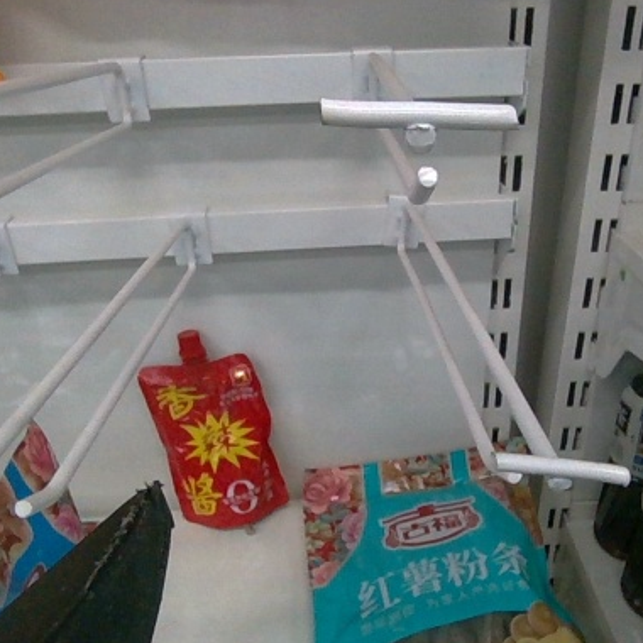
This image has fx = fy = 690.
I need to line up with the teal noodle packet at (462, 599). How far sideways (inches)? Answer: Right: 1.8 inches
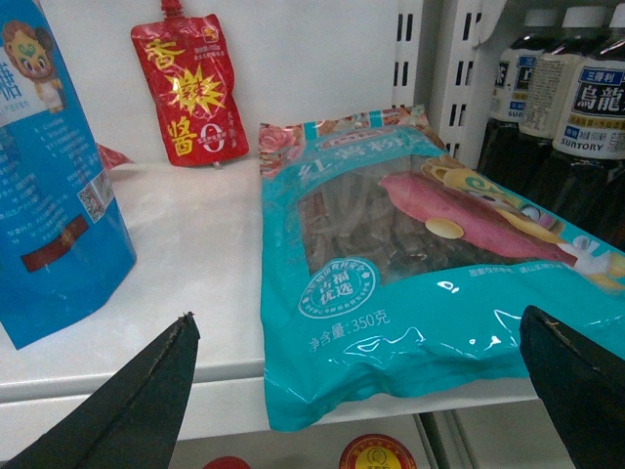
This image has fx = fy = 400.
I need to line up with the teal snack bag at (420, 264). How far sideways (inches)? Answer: Right: 1.6 inches
